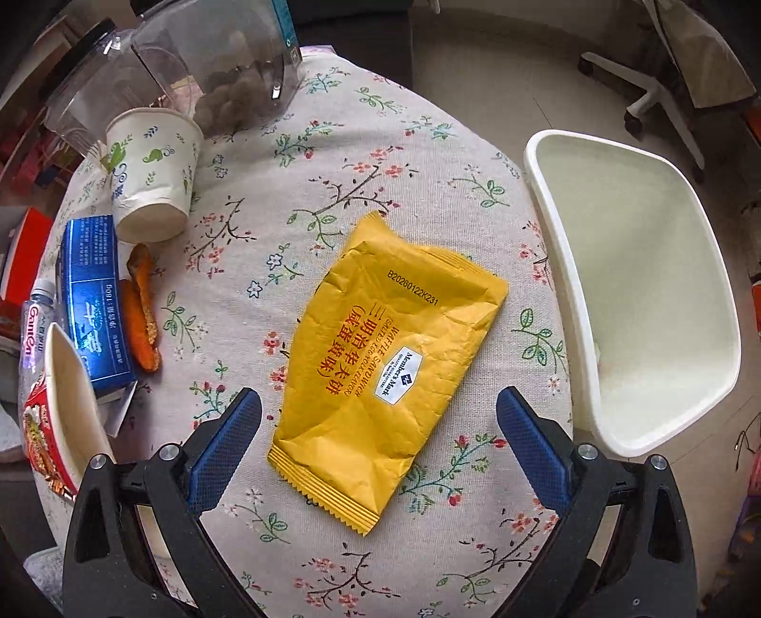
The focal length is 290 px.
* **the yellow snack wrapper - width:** 6.9 centimetres
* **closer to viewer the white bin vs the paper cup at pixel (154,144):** the paper cup
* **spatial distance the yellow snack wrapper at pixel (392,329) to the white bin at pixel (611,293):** 35.2 centimetres
